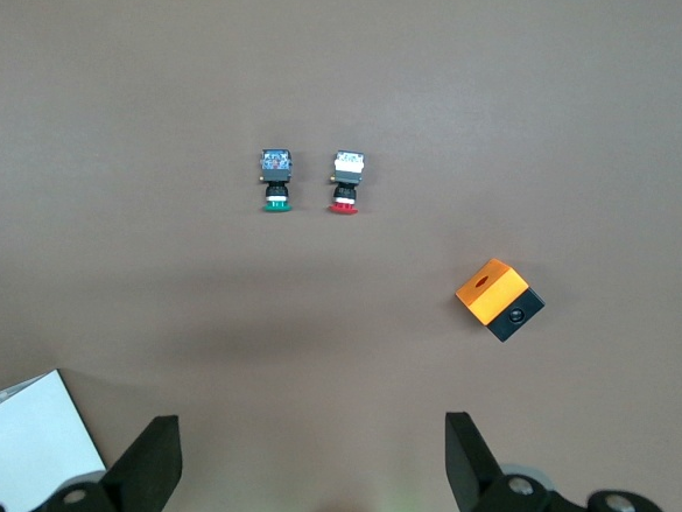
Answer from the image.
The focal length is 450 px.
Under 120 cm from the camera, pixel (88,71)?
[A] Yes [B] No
A

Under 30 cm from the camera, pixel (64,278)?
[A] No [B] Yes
A

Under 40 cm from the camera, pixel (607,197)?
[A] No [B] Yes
A

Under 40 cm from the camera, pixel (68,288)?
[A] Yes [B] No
B

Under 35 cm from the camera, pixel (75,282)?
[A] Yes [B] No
B

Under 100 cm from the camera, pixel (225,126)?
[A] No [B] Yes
B

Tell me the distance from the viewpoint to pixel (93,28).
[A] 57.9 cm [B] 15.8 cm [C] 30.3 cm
A

